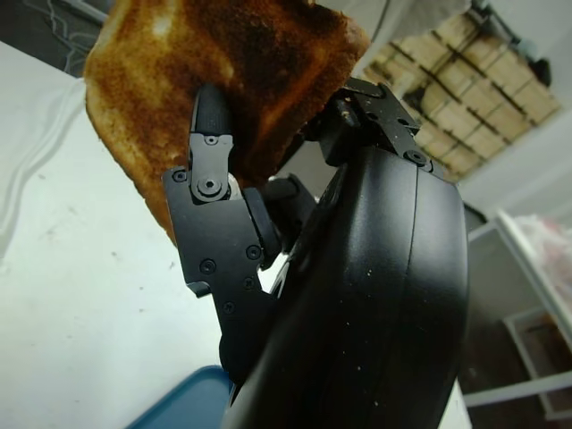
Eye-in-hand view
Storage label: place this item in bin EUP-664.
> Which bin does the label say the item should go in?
EUP-664
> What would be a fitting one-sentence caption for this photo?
A black robotic hand grips a browned slice of toast above a white surface.
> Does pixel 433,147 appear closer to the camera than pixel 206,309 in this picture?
No.
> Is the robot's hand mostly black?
Yes, mostly black
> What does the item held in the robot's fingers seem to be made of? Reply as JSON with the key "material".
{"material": "bread"}
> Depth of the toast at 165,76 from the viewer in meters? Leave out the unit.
0.10
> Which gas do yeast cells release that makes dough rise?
Carbon dioxide
